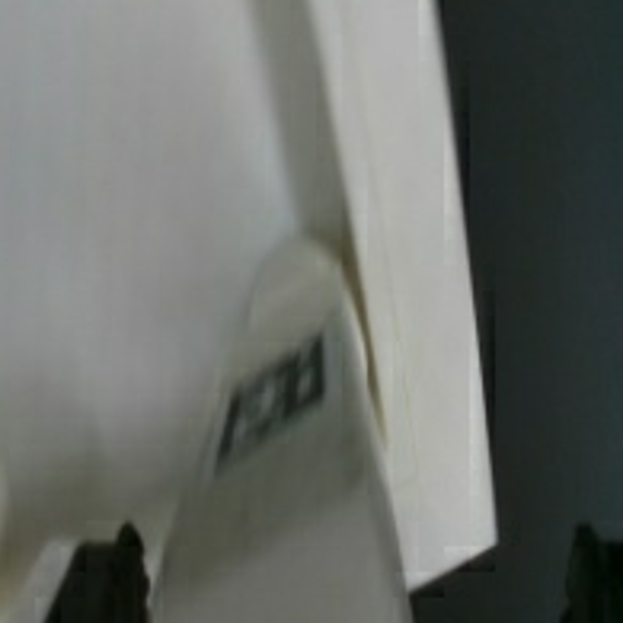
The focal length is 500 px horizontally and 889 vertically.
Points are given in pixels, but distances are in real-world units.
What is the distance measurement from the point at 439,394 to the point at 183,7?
0.306ft

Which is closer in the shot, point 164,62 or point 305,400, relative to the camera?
point 305,400

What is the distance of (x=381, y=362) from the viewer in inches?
5.36

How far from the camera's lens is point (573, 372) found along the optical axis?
0.171 meters

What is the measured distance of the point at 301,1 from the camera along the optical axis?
0.469ft

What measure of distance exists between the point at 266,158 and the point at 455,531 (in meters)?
0.083

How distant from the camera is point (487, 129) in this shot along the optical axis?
0.155 metres

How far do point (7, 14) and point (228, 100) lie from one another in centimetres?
6.0

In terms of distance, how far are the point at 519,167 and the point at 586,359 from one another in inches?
1.84

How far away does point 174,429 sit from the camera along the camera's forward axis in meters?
0.164

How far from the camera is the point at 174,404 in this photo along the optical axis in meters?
0.162

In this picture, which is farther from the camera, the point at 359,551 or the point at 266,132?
the point at 266,132

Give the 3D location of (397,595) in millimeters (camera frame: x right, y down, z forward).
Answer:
(12, 23, 72)

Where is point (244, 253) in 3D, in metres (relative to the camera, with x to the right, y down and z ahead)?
(-0.021, -0.010, 0.155)

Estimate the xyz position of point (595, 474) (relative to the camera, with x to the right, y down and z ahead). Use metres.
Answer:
(0.102, 0.033, 0.179)

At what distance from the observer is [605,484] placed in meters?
0.180

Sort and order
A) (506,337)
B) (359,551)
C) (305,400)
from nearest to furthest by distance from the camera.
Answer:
1. (359,551)
2. (305,400)
3. (506,337)

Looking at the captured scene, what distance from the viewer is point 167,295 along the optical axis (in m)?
0.156

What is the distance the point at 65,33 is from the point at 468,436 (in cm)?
12.8

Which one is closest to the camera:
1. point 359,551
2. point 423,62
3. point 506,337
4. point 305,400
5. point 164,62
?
point 359,551

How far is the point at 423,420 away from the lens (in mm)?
140

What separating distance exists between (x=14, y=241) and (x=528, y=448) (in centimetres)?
17.0

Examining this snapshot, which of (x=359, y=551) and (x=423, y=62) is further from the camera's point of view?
(x=423, y=62)
